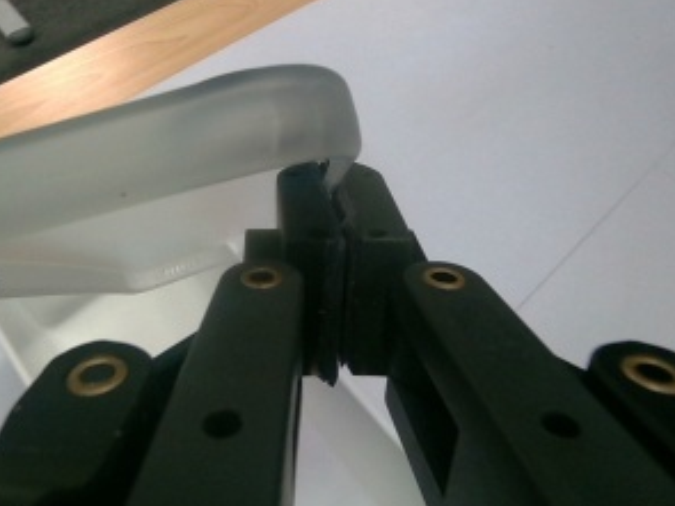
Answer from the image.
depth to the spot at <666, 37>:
19 inches.
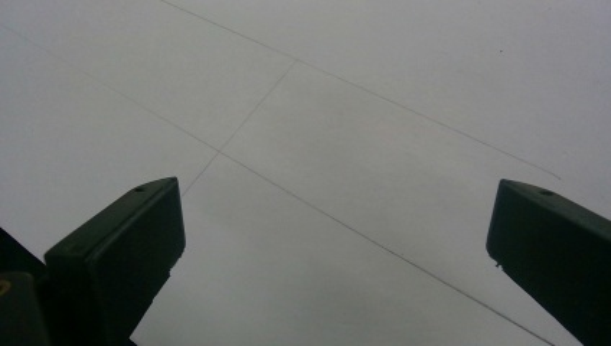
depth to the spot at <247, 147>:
8 inches.
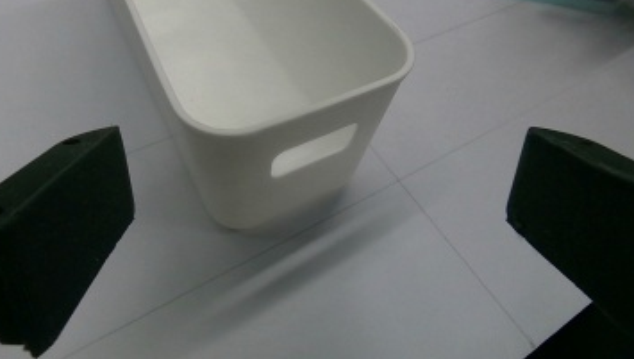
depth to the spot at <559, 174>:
3 inches.
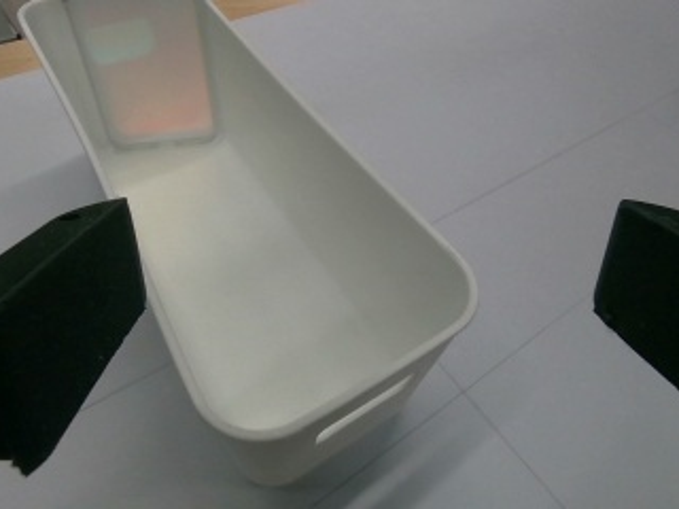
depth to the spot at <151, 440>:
8 inches.
